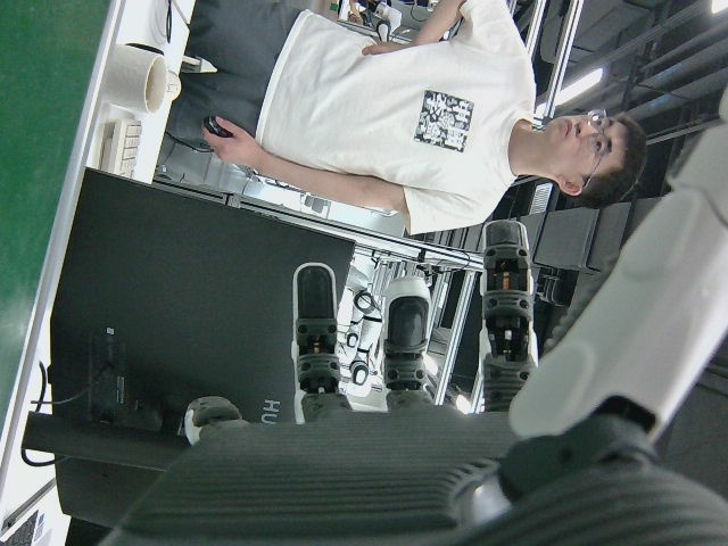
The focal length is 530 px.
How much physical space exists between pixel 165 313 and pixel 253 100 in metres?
0.818

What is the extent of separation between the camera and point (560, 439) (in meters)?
0.072

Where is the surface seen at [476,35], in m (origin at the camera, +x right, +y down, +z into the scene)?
(0.259, -0.565, 1.235)

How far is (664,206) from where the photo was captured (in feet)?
0.262

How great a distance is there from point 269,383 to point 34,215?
0.446 meters

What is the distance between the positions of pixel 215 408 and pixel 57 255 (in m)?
0.094

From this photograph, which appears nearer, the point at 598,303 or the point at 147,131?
the point at 598,303

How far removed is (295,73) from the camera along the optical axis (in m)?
1.229

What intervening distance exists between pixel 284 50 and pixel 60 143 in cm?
113.0

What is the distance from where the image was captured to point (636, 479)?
2.46 inches

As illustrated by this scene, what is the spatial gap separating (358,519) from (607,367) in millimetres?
40

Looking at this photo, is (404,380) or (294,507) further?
(404,380)

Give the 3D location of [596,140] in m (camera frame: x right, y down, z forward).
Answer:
(0.523, -0.309, 1.194)

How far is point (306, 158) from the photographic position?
4.157 ft

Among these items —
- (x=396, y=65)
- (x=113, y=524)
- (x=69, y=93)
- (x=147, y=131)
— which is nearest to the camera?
(x=69, y=93)

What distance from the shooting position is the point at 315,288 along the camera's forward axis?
217 mm

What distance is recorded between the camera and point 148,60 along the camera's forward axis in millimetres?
727

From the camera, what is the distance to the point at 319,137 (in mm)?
1247

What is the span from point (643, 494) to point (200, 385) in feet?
1.993

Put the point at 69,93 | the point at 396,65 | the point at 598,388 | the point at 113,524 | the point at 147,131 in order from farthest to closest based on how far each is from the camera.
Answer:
the point at 396,65
the point at 147,131
the point at 113,524
the point at 69,93
the point at 598,388

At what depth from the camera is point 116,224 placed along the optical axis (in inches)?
21.73

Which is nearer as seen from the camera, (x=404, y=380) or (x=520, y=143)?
(x=404, y=380)

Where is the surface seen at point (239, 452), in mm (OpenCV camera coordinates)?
(-21, 29, 88)
